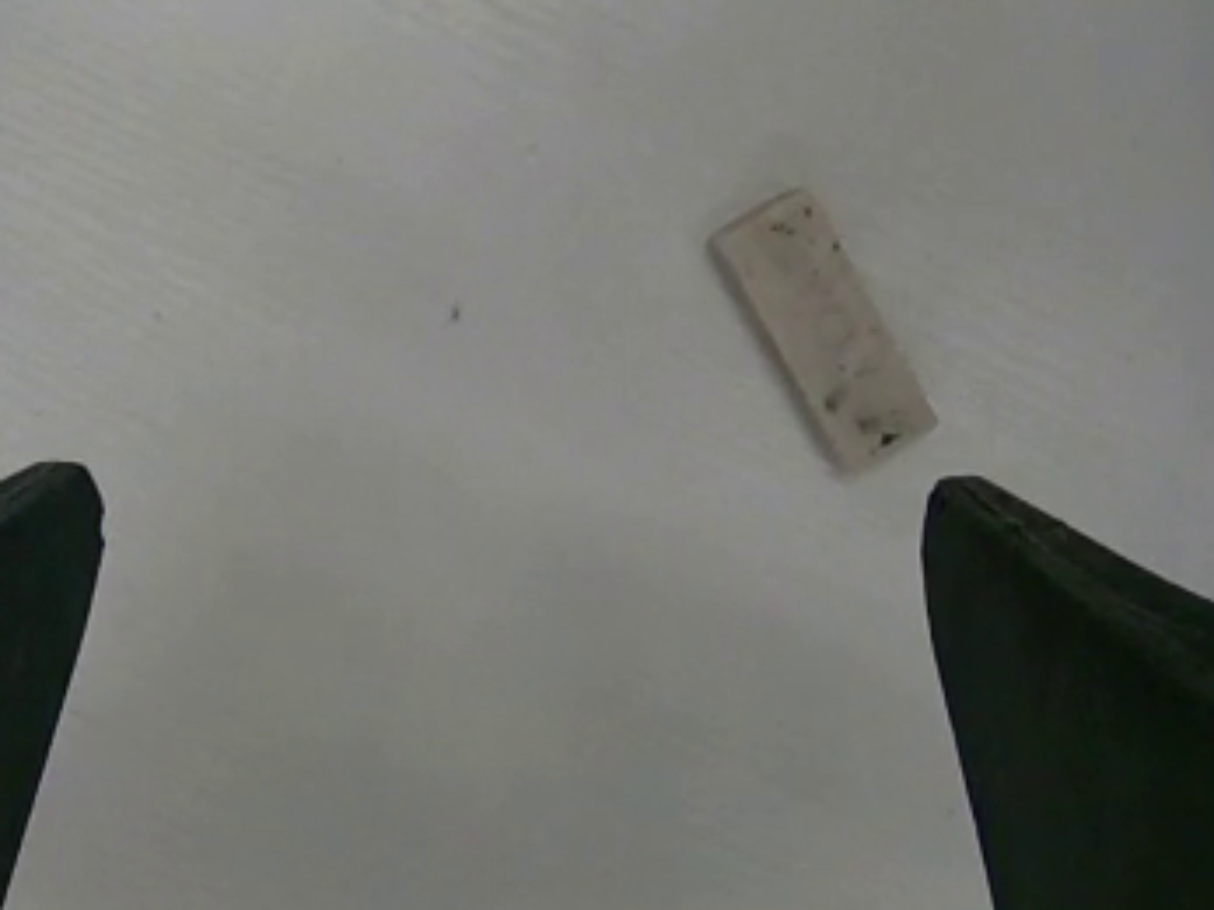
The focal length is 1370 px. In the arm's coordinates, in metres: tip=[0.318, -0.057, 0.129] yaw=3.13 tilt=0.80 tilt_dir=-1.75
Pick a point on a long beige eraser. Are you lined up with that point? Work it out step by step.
Long beige eraser: pixel (788, 267)
Where the gripper would land, going straight down: (424, 373)
Gap right in the image ≈ 0.067 m
Gap up in the image ≈ 0.021 m
Image right, in the arm's axes = (cos(yaw), sin(yaw)) = (cos(3.13), sin(3.13)) = (-1.000, 0.012)
Image up, in the arm's axes = (-sin(yaw), cos(yaw)) = (-0.012, -1.000)
Move = gap right × image right + gap up × image up = 0.067 × (-1.000, 0.012) + 0.021 × (-0.012, -1.000) = (-0.067, -0.020) m
New position = tip + move = (0.318, -0.057) + (-0.067, -0.020) = (0.251, -0.077) m
Length of the move = √((-0.067)² + (-0.020)²) = 0.070 m
Lined up (within 0.02 m)? 0.070 ≥ 0.02, so no
